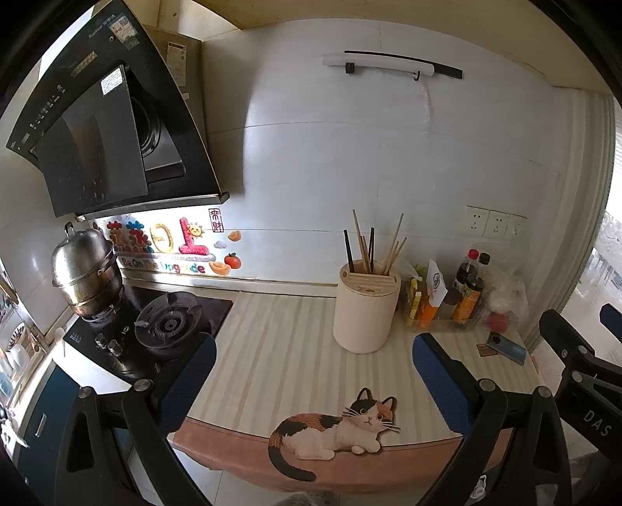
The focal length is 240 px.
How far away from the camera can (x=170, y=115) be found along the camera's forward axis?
316mm

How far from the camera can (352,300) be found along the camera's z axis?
1.553ft

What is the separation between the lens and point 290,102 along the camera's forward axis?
43.6cm

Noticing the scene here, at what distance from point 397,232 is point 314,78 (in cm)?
42.2

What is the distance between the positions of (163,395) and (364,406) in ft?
1.520

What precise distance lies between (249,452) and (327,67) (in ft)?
2.600

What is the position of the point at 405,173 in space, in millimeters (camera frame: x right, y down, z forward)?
(194, -210, 507)

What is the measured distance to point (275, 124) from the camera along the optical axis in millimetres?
464

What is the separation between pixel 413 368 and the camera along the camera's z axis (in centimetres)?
50.7

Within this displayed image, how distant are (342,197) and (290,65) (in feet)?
1.126

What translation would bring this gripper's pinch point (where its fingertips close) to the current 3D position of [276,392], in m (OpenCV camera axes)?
(-0.098, 0.242, 0.323)

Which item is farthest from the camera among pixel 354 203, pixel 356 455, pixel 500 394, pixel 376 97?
pixel 354 203

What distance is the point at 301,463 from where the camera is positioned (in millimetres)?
325

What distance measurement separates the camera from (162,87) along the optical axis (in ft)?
0.860

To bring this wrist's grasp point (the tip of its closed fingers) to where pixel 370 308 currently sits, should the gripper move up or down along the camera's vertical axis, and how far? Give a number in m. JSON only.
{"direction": "down", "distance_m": 0.056}

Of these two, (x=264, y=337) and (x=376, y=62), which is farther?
(x=264, y=337)

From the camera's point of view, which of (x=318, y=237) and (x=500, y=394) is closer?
(x=500, y=394)

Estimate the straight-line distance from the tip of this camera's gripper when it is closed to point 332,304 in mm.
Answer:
556

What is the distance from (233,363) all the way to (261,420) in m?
0.161

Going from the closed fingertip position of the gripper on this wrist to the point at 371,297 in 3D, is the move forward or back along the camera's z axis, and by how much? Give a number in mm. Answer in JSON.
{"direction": "forward", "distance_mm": 325}

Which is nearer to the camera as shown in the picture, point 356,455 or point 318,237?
point 356,455

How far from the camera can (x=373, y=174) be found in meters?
0.518

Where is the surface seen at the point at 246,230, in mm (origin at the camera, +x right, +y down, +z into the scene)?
(-203, -89, 613)

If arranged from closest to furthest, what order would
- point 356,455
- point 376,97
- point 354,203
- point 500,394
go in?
point 500,394, point 356,455, point 376,97, point 354,203

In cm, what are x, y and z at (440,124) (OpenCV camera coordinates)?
(27.0, -31.7, 43.1)

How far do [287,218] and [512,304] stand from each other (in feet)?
2.213

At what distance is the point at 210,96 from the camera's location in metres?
0.419
